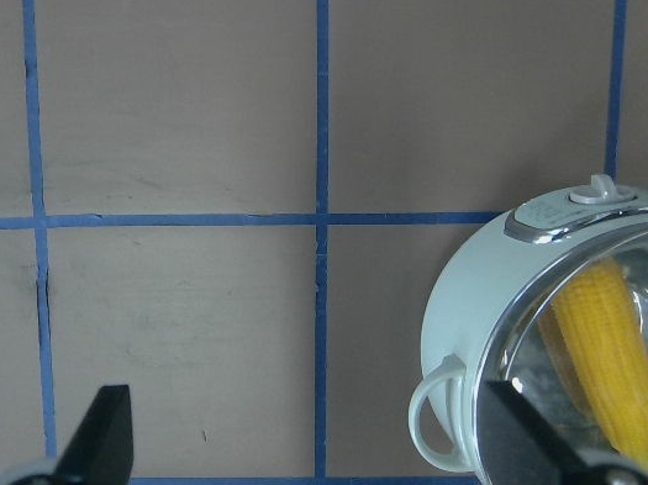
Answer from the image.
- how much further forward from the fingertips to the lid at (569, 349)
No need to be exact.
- Roughly 25 centimeters ahead of the tips.
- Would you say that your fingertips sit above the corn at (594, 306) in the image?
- No.
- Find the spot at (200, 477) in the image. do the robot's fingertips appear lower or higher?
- In the image, the robot's fingertips appear higher than the spot at (200, 477).
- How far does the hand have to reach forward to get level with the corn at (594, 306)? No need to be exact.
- That'd be 23 centimeters.
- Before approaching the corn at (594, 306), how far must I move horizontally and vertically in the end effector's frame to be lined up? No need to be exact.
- It's 22 centimeters to the right and 5 centimeters down in the gripper's frame.
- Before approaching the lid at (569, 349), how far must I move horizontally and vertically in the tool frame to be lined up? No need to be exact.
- To line the gripper up with the lid at (569, 349) in its own frame, it should move 22 centimeters to the right and 9 centimeters down.
